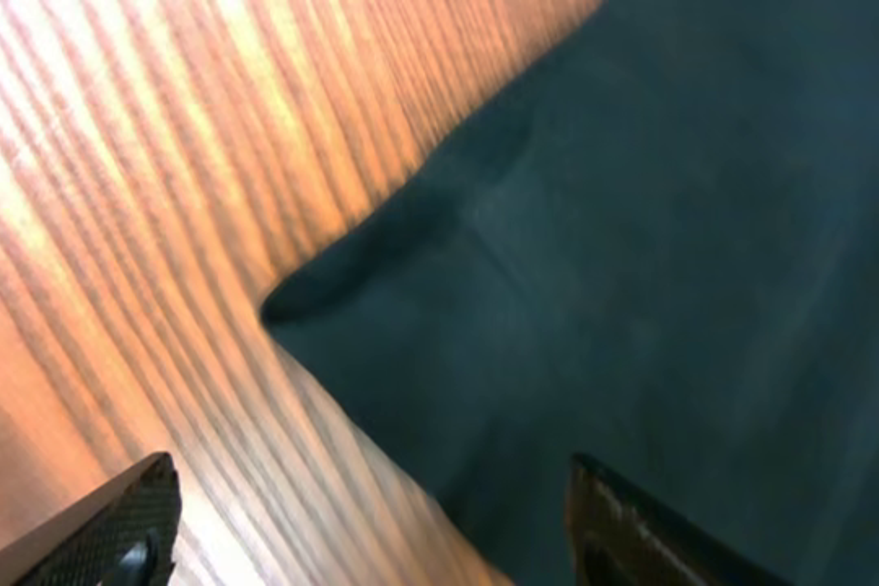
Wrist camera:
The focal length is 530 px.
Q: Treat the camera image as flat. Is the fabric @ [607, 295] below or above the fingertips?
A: above
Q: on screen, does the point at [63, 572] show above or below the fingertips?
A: below
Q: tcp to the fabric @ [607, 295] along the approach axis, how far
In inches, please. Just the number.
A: 2.9
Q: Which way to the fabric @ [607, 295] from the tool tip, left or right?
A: right
